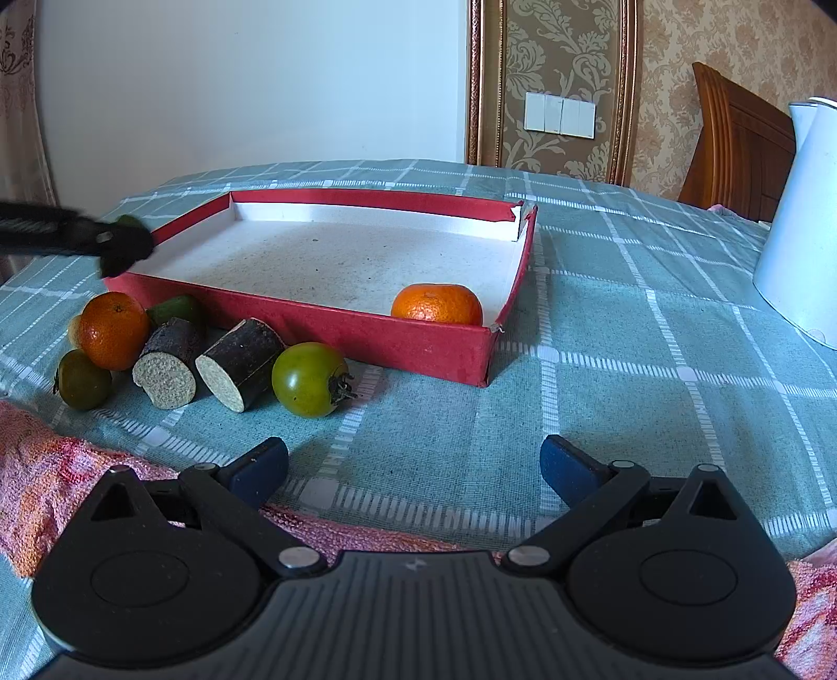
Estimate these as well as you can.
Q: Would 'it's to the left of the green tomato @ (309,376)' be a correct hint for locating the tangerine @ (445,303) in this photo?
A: No
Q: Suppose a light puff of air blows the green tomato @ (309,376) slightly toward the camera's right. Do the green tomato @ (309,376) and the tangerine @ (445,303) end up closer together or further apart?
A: Closer together
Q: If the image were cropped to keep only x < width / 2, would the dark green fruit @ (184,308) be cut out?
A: No
